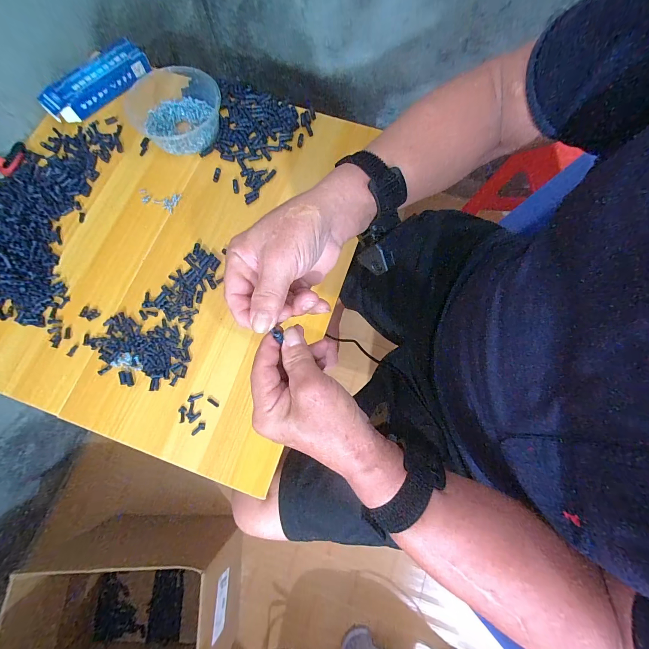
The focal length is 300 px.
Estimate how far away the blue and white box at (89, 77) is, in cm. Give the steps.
Endpoints: (49, 114), (144, 53)
Real size ~ 19.2 cm
Size in pixels = sqrt((144 - 49)**2 + (114 - 53)**2) = 113 px
Depth = focal length * real size / size in pixels = 300 * 19.2 / 113 = 51.0 cm
